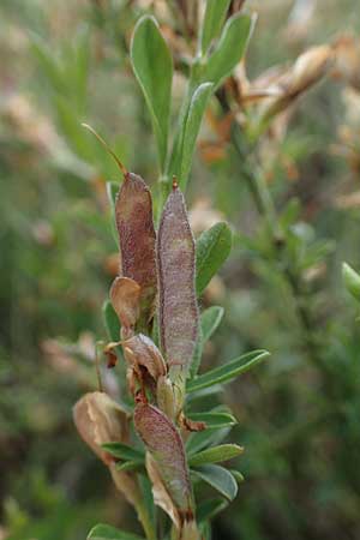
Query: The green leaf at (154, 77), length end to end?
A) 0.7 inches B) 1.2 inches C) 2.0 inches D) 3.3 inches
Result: A
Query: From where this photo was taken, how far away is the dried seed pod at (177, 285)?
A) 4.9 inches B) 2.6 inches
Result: A
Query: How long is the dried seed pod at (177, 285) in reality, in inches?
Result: 0.8 inches
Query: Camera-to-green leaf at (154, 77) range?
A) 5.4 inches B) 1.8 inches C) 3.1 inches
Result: A
